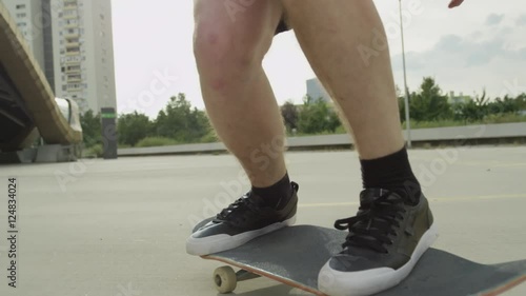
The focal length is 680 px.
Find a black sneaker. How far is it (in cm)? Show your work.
Position in the image: (379, 244)
Edges: (328, 294), (425, 198)
Span in pixels = sqrt((425 - 328)^2 + (294 - 198)^2) = 136 px
Actual span: about 23.5 cm
Depth = focal length * actual span / span in pixels = 680 * 23.5 / 136 = 117.5 cm
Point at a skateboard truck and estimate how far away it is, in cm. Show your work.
Position in the image: (230, 278)
Edges: (214, 281), (259, 275)
Span in pixels = sqrt((259 - 214)^2 + (281 - 275)^2) = 45 px
Actual span: about 8.9 cm
Depth = focal length * actual span / span in pixels = 680 * 8.9 / 45 = 134.5 cm
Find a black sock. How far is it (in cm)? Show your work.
Position in the image: (391, 175)
Edges: (360, 161), (421, 189)
Span in pixels = sqrt((421 - 360)^2 + (189 - 161)^2) = 67 px
Actual span: about 12.2 cm
Depth = focal length * actual span / span in pixels = 680 * 12.2 / 67 = 123.8 cm
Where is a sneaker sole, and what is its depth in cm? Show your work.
Position in the image: (371, 276)
Edges: (323, 292), (437, 236)
Span in pixels = sqrt((437 - 323)^2 + (292 - 236)^2) = 127 px
Actual span: about 20.8 cm
Depth = focal length * actual span / span in pixels = 680 * 20.8 / 127 = 111.4 cm
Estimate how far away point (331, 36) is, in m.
1.199
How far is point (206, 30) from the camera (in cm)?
133.1
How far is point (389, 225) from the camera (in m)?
1.183
